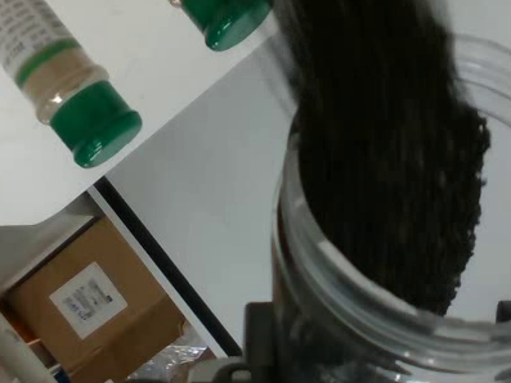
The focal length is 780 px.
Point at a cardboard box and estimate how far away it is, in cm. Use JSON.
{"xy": [95, 306], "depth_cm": 128.1}
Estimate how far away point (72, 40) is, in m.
0.349
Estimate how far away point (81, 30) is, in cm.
47.4
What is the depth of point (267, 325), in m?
0.170
